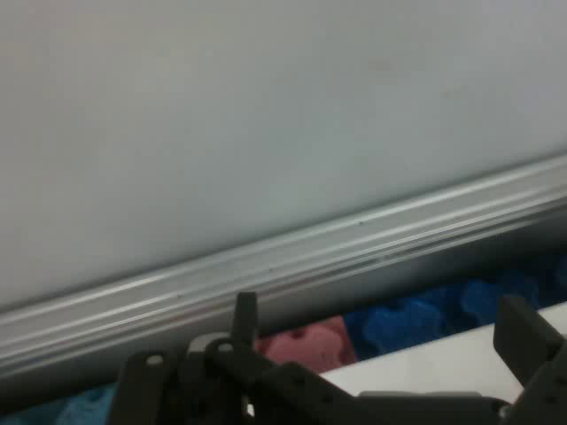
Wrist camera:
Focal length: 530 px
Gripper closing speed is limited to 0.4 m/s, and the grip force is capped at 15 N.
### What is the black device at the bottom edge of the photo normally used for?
It is normally used for gripping and moving objects.

### The spot at (426, 365) — depth (inches)?
~21.0 in

### Estimate how far from the lens the point at (356, 186) is. [inches]
~23.7 in

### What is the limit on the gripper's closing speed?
The gripper's closing speed is limited to 0.4 m/s.

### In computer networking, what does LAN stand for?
Local area network

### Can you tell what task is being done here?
The task isn't clear, as the gripper is just near a metal strip and some coloured patterned pieces.

### Is it more than 15 in from the camera to the point at (332, 326)?
yes

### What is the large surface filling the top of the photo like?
A plain, pale grey panel

